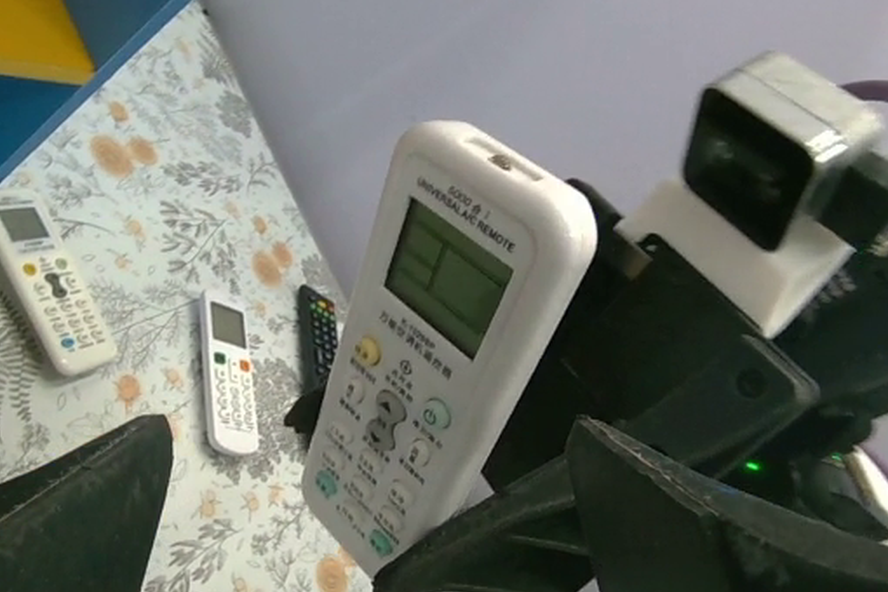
Along the gripper's forward direction, how far do the fingertips have left to the remote control located at x=228, y=375?
A. 14.2 cm
B. 25.6 cm
C. 7.9 cm
D. 46.0 cm
-> B
Q: lateral offset of the white remote located at x=481, y=249 from the end effector's fingertips.
A. right 2.3 cm
B. left 2.3 cm
-> A
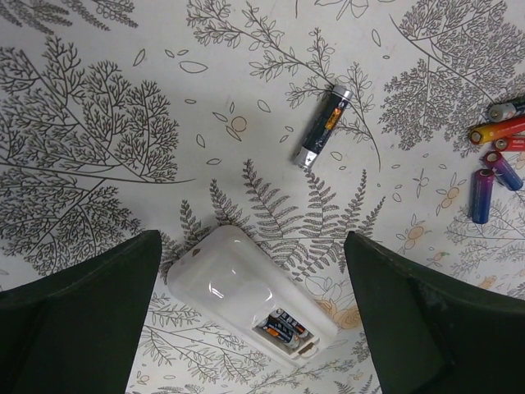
Along the gripper's forward direction, how far do the fingertips have left to the dark battery located at x=338, y=100?
A. 5.0 cm
B. 7.7 cm
C. 2.1 cm
D. 3.3 cm
-> A
Q: lateral offset of the dark battery located at x=338, y=100 from the end effector's fingertips.
A. left 4.0 cm
B. right 4.0 cm
-> B
